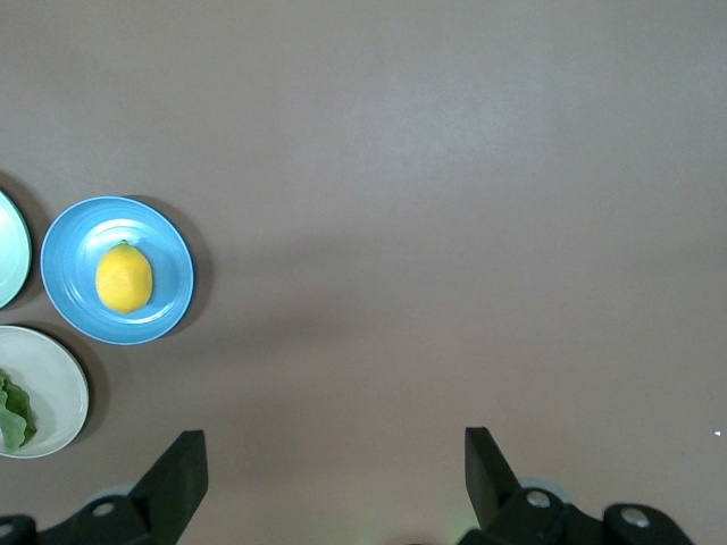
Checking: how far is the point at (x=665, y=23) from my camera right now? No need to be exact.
52 cm

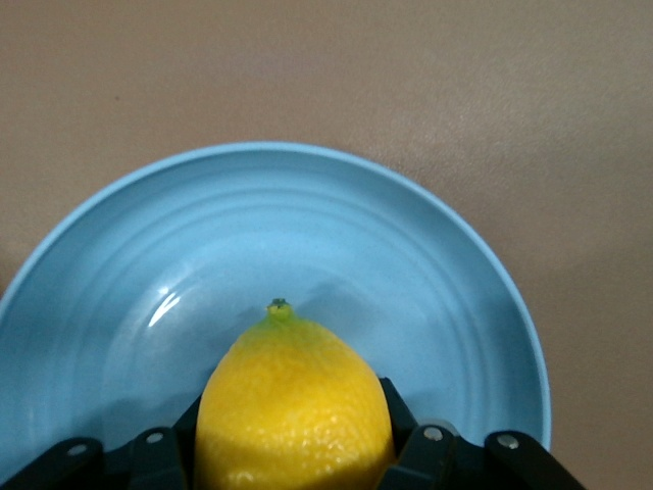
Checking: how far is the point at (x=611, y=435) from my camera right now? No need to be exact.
16 cm

